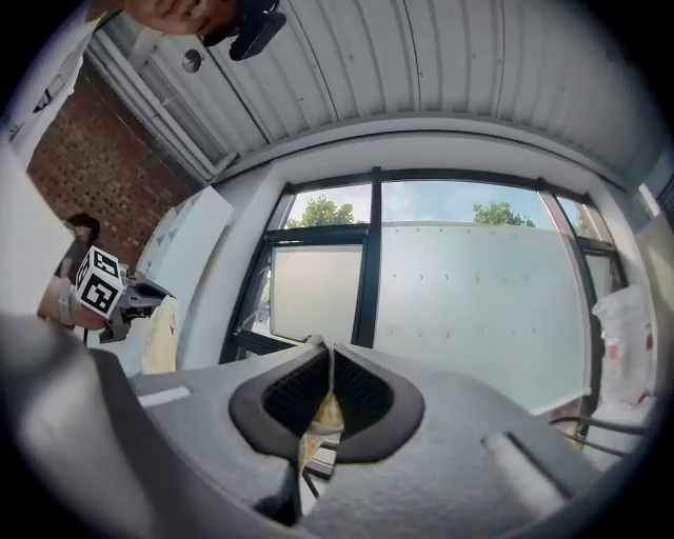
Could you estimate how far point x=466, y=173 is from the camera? In camera coordinates, point x=466, y=173 has a depth of 99.8 cm.
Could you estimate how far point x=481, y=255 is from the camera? In camera coordinates, point x=481, y=255 has a depth of 76.7 cm.
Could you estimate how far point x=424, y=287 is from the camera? In camera coordinates, point x=424, y=287 has a depth of 81.9 cm.
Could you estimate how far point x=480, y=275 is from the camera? In camera coordinates, point x=480, y=275 has a depth of 72.9 cm.
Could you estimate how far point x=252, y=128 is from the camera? In camera coordinates, point x=252, y=128 has a depth of 122.9 cm.
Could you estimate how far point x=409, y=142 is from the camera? In camera coordinates, point x=409, y=142 has a depth of 95.3 cm.
